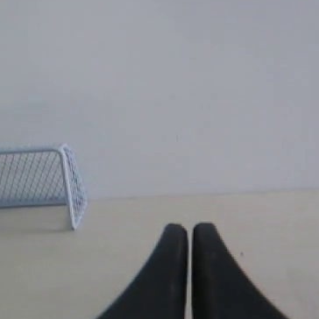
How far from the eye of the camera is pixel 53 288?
520 millimetres

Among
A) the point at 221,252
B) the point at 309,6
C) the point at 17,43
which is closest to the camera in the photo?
the point at 221,252

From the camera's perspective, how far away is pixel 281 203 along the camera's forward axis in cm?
66.1

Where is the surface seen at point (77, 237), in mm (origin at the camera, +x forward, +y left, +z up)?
(619, 113, -108)

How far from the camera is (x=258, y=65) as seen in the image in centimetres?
61.7

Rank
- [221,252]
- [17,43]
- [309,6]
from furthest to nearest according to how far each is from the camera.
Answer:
[17,43]
[309,6]
[221,252]

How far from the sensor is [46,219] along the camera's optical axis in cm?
67.8

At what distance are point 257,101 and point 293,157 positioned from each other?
0.110 metres

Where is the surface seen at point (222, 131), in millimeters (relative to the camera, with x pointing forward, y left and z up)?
(660, -98, 43)

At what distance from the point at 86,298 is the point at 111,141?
0.840ft

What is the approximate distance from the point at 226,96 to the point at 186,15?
0.131 metres

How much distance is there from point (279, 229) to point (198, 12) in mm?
322

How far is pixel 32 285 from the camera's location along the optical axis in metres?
0.529

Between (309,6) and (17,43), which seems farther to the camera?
(17,43)

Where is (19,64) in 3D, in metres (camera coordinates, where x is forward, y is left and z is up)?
(0.643, 0.202, 0.139)

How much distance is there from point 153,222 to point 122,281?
135 millimetres

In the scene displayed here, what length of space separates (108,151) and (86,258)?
18.2cm

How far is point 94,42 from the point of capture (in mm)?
622

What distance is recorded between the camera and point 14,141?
69.1 centimetres

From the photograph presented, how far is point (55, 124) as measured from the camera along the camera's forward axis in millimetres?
674

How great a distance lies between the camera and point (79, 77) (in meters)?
0.644

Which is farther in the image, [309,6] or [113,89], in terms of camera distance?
[113,89]

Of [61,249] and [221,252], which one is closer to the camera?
[221,252]
